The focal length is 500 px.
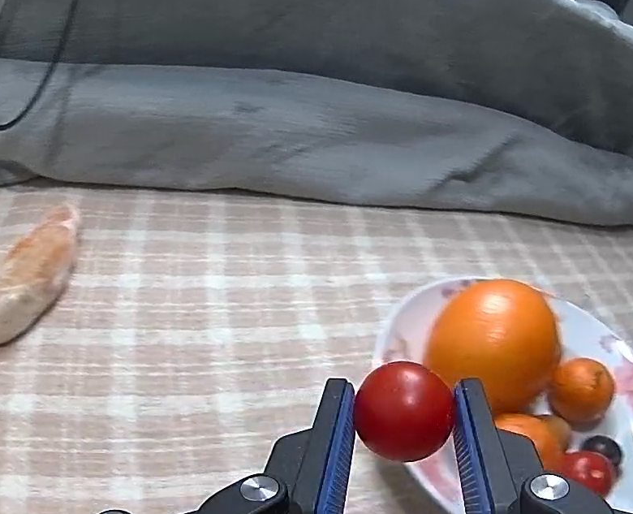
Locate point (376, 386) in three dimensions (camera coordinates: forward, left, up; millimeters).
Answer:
(114, -14, -30)

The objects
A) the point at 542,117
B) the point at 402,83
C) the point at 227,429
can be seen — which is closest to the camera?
the point at 227,429

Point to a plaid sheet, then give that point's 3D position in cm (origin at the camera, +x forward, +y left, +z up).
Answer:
[90,456], at (17.9, 9.6, -7.9)

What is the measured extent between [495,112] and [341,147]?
147mm

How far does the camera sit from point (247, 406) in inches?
8.60

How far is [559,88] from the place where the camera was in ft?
1.330

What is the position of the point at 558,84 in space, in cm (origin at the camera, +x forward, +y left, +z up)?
(40.4, -21.9, 16.3)

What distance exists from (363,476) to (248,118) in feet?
0.745

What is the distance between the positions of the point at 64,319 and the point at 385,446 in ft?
0.609

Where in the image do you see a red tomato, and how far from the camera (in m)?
[404,412], 0.108 m

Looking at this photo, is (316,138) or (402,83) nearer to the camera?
(316,138)

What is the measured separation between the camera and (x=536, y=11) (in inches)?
13.83

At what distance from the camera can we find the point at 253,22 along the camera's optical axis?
319 millimetres

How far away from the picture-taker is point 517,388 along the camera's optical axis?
0.649ft

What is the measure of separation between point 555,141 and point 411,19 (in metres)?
0.183

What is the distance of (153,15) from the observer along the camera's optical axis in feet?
0.979

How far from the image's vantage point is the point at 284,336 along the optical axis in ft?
0.839

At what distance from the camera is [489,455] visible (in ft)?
0.276
